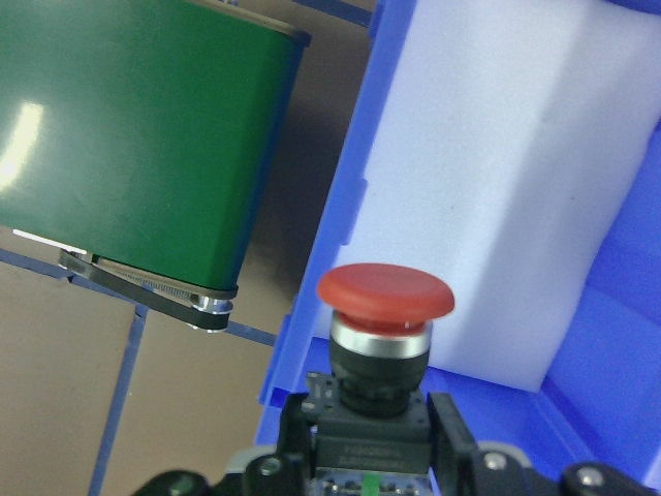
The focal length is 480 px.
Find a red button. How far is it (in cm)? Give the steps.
Position in the image: (384, 293)
Endpoints: (317, 291), (452, 295)
Span in pixels = sqrt((452 - 317)^2 + (295 - 291)^2) = 135 px
Physical span: about 4.1 cm
Distance = focal length * physical span / span in pixels = 480 * 4.1 / 135 = 14.6 cm
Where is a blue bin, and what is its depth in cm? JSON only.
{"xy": [595, 410], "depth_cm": 28.9}
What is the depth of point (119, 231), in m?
0.28
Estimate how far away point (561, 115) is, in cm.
30.2
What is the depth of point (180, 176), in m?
0.27
